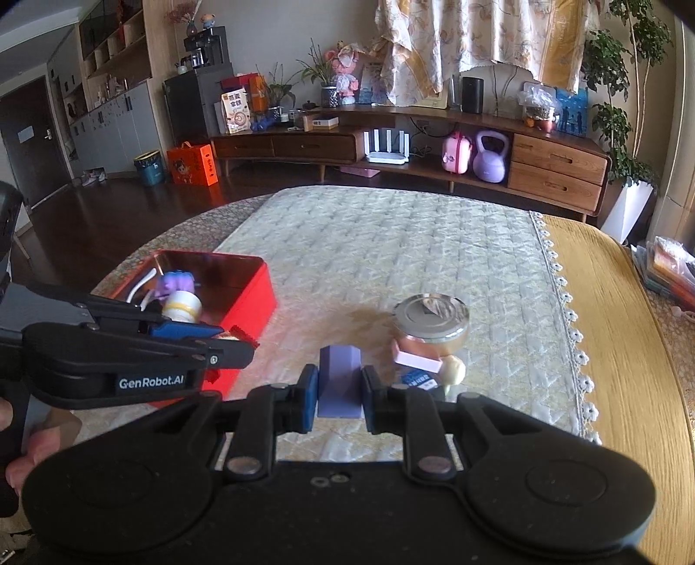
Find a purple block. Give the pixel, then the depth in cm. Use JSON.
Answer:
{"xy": [339, 383], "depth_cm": 13.4}

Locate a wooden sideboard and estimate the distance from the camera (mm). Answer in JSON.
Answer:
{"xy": [390, 144], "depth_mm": 1746}

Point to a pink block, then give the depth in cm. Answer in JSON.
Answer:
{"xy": [415, 357], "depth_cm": 27.2}

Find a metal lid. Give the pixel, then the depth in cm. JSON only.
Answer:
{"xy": [431, 319], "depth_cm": 29.4}

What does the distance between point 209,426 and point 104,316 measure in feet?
0.474

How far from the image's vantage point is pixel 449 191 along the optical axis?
68.80 inches

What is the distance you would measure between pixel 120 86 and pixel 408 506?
4161 millimetres

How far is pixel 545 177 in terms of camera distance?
50.26 inches

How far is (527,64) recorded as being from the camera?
42.35 inches

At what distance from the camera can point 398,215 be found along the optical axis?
54.2 centimetres

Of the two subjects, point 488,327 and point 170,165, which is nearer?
point 488,327

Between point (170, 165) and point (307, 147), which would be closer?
point (307, 147)

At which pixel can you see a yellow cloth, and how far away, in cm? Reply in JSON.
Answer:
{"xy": [608, 326], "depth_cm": 31.1}

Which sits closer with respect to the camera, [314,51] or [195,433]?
[195,433]

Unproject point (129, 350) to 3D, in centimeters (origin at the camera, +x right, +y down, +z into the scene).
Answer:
(-8.8, 2.2, 11.2)

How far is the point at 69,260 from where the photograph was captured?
1665 mm

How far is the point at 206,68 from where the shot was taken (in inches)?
70.43

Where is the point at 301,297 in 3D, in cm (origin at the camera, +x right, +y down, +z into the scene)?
(-4.9, 0.1, 39.8)

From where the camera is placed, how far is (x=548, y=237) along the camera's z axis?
472 mm

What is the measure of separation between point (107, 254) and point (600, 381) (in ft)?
7.358

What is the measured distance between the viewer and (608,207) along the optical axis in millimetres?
1178

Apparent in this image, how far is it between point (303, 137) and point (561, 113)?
1493 mm
